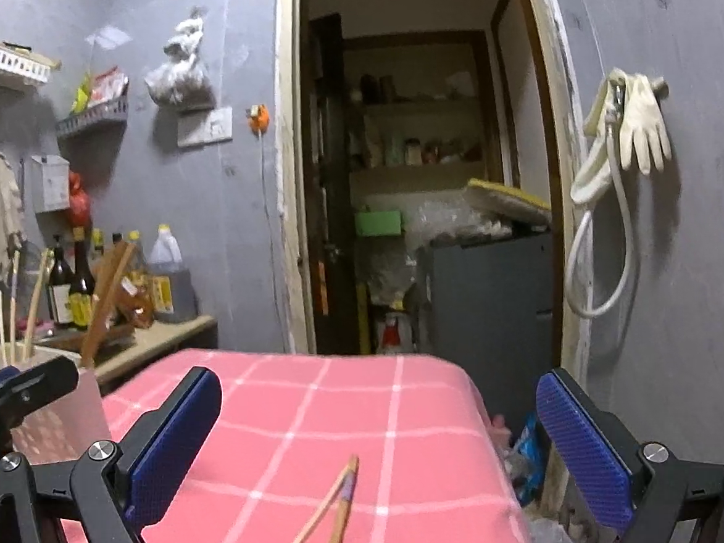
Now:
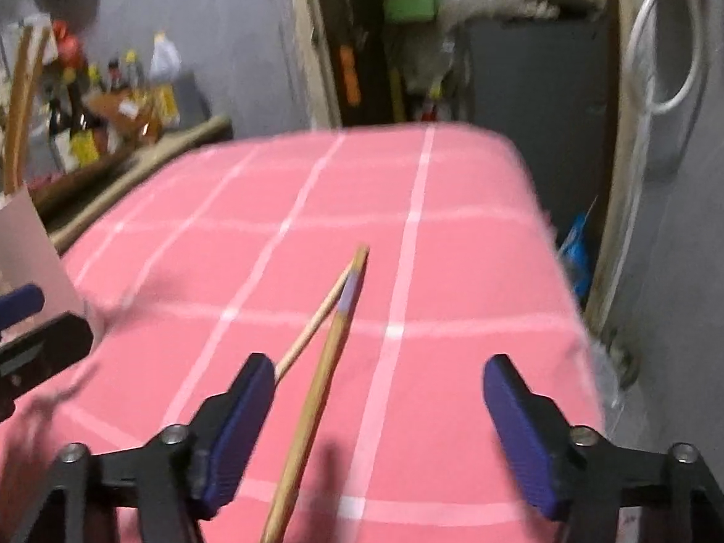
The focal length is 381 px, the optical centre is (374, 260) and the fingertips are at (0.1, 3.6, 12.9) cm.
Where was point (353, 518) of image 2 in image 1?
out of view
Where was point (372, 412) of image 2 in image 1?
out of view
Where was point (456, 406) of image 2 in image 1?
out of view
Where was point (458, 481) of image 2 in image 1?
out of view
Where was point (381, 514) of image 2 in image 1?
out of view
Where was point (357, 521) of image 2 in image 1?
out of view
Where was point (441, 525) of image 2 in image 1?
out of view
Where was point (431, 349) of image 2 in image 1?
[409, 520]
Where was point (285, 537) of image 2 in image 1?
out of view
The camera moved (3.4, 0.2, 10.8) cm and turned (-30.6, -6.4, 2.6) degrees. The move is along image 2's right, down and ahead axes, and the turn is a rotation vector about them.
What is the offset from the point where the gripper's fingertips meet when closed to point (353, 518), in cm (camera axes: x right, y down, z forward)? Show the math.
Same point in image 1: out of view, so can't triangulate
Depth ≈ 12.0 cm
Right of the camera ≈ -0.8 cm
Down from the camera ≈ 9.8 cm
From the fingertips = (right, down, depth) − fingertips = (-0.8, 9.8, 12.0) − (0.1, 3.6, 12.9) = (-0.9, 6.2, -0.9) cm
Is that point where the fingertips would close? no
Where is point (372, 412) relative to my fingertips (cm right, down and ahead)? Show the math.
Same point in image 1: out of view, so can't triangulate
Depth ≈ 16.3 cm
Right of the camera ≈ -0.1 cm
Down from the camera ≈ 6.9 cm
From the fingertips = (right, down, depth) − fingertips = (-0.1, 6.9, 16.3) − (0.1, 3.6, 12.9) = (-0.2, 3.3, 3.4) cm
Is that point where the fingertips would close? no
